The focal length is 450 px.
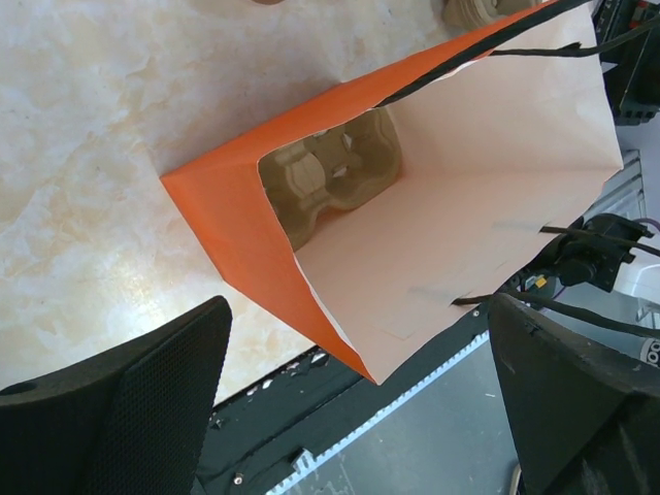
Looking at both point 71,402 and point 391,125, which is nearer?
point 71,402

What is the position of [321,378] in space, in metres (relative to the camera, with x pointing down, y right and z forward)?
(0.146, -0.009, 0.496)

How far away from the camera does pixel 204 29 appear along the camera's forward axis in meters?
0.399

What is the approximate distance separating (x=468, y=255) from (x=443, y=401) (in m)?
0.387

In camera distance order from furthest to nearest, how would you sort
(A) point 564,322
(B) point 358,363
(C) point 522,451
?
1. (A) point 564,322
2. (B) point 358,363
3. (C) point 522,451

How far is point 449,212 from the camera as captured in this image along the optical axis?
0.331 m

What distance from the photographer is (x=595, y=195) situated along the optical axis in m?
0.251

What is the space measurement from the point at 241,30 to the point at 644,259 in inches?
19.00

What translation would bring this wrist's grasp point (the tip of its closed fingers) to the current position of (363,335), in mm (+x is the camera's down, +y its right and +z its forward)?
(27, 8, 87)

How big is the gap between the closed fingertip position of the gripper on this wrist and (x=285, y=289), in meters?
0.087

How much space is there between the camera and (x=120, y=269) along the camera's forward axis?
392 mm

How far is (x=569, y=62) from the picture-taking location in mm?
256

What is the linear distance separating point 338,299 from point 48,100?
0.273m

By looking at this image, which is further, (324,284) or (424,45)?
(424,45)

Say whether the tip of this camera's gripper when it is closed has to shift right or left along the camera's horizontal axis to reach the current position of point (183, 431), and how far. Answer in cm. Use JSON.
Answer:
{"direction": "left", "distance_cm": 4.6}

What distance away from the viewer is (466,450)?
0.617 m

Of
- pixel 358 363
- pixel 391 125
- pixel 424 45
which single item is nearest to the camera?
pixel 358 363

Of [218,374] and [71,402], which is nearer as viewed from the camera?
[71,402]

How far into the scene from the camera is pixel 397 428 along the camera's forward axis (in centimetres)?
55.3

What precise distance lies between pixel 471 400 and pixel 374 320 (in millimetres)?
441

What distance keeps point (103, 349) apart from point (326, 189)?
244 millimetres

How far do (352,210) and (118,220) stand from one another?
0.210 m

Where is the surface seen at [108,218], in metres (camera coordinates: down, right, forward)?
(-0.025, -0.184, 0.382)

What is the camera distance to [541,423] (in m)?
0.103

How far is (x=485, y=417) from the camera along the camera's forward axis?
629 mm

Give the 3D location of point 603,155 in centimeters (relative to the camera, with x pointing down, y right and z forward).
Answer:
(-5.8, 17.1, 26.6)

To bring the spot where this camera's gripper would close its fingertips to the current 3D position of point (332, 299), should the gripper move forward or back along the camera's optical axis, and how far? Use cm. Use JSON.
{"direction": "forward", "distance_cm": 14.4}
